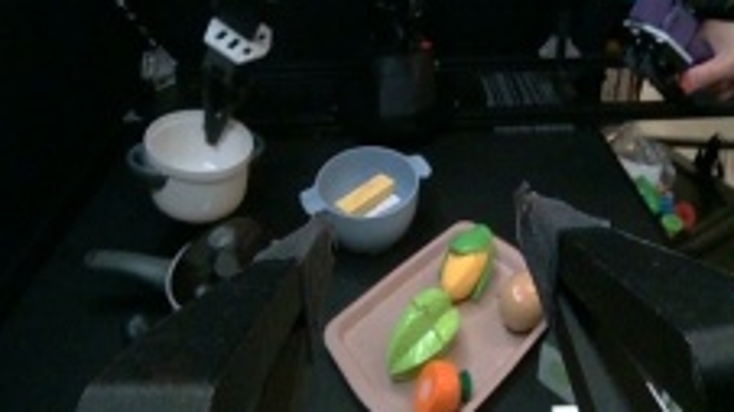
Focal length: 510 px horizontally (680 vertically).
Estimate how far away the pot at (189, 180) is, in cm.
54.5
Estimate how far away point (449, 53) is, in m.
0.914
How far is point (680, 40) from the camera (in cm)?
54.4
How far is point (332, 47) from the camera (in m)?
0.886
